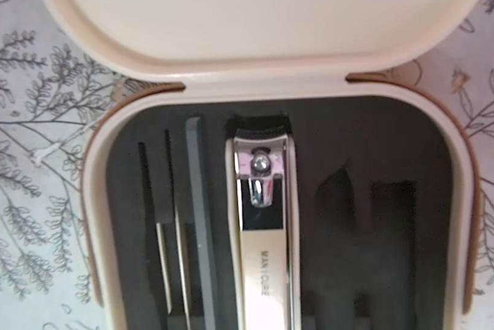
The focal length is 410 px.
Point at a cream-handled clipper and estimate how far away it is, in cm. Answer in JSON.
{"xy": [260, 154], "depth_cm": 11.1}
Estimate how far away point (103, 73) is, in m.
0.128
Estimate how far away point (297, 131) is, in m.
0.114
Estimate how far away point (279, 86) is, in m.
0.105
